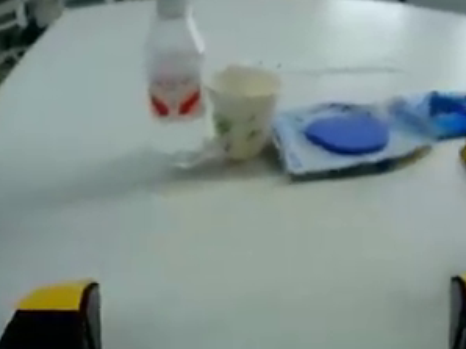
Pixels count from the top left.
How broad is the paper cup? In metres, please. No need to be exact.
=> 0.06 meters
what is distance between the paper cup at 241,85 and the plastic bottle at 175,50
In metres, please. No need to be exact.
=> 0.09 meters
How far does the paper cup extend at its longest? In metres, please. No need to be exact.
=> 0.10 meters
